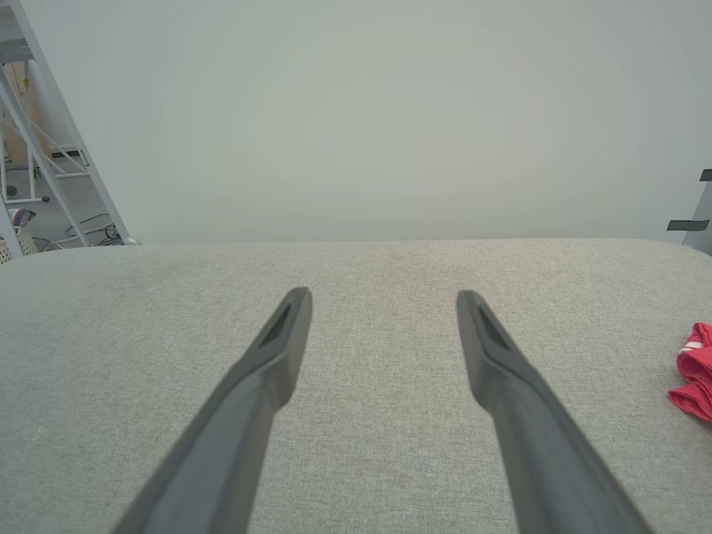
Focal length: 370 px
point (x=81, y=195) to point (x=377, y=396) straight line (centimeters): 252.0
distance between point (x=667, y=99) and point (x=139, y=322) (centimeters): 76.3
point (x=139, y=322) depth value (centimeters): 38.6
